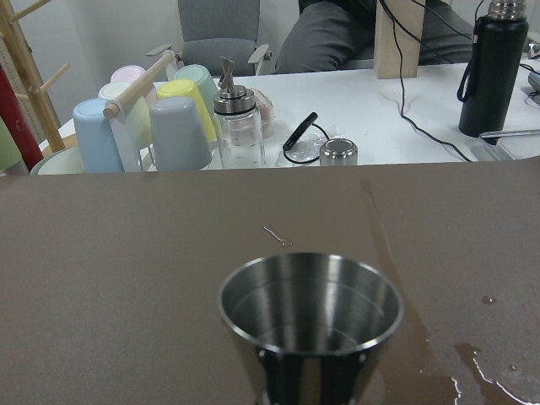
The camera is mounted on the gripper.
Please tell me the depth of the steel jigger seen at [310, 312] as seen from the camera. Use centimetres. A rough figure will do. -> 21
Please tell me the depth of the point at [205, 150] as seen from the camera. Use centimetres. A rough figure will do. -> 51
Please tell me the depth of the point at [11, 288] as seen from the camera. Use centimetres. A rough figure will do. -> 32
